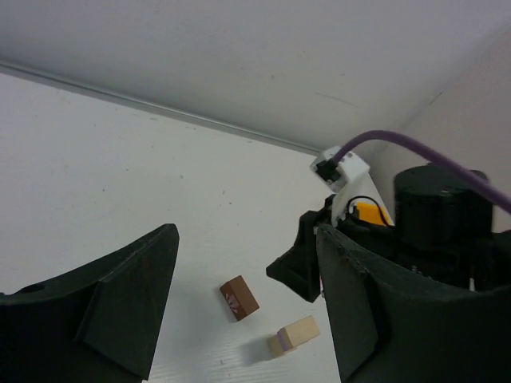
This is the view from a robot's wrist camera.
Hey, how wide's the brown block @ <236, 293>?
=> Approximately 3.7 centimeters.
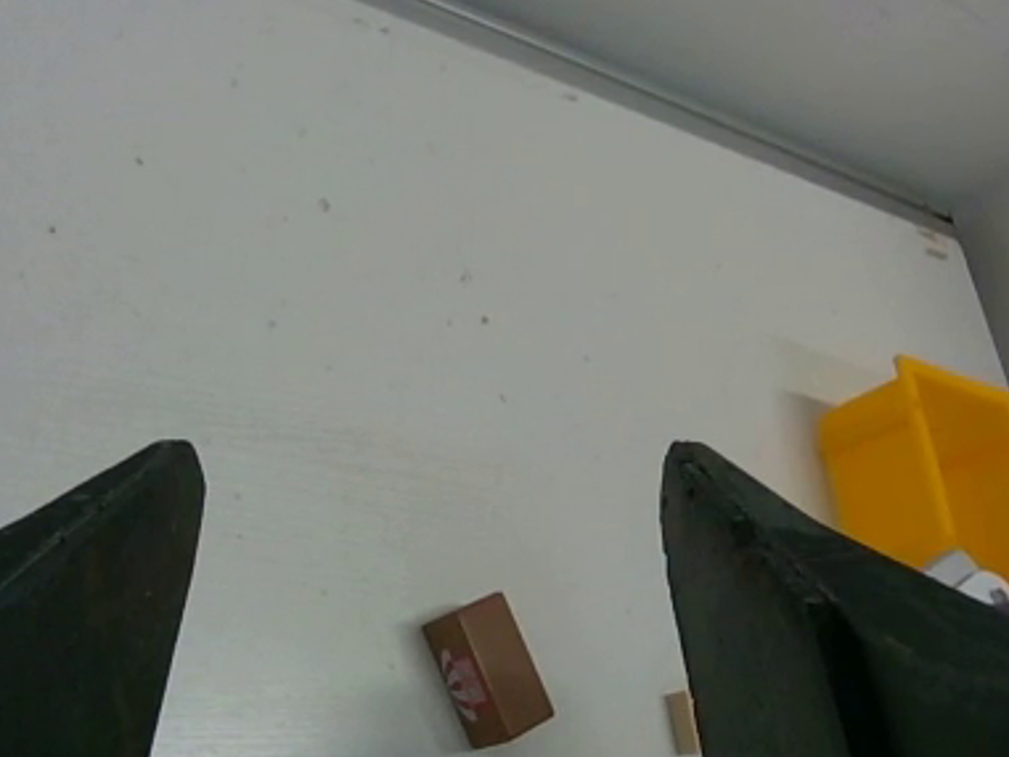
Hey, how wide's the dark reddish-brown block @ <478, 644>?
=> Approximately 3.7 centimeters.
